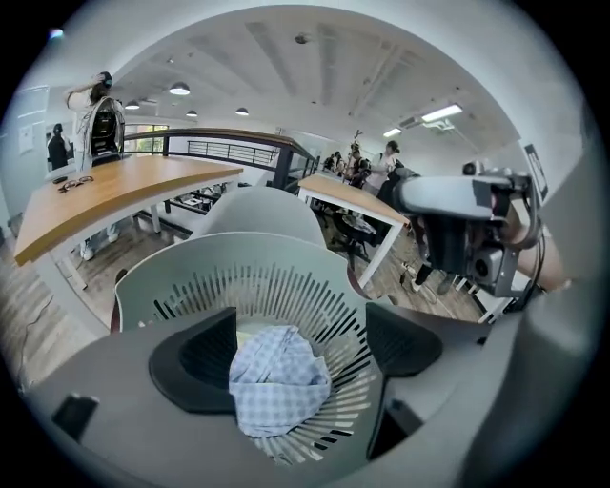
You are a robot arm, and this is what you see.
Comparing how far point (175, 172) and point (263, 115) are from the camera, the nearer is point (175, 172).
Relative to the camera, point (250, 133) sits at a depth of 0.83 metres.
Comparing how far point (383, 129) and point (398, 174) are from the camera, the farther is point (383, 129).
